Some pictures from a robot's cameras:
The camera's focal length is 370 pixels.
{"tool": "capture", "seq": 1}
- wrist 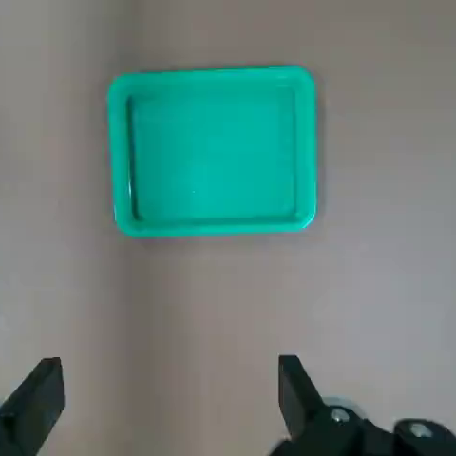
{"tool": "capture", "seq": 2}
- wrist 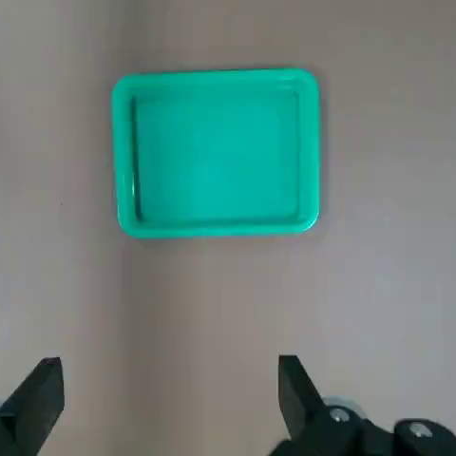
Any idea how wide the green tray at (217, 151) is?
13.4 inches
